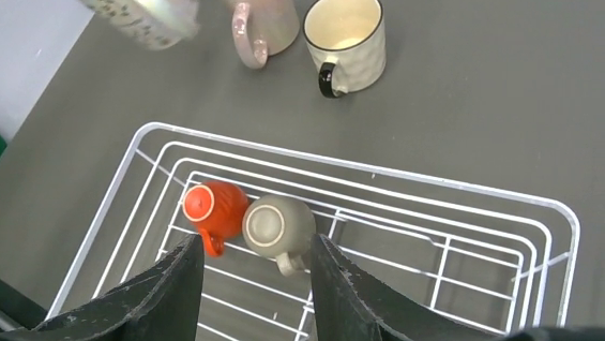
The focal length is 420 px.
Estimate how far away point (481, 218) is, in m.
0.411
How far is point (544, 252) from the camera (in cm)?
38.2
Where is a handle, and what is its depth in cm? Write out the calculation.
Pixel: (253, 53)
Opposite edges: (234, 8), (261, 68)
Span in pixels = sqrt((261 - 234)^2 + (68 - 8)^2) = 66 px
Real span ≈ 8.1 cm
Distance = focal length * real span / span in pixels = 420 * 8.1 / 66 = 51.5 cm
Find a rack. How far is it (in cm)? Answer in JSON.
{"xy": [484, 254], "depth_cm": 39.9}
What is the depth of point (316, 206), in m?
0.471
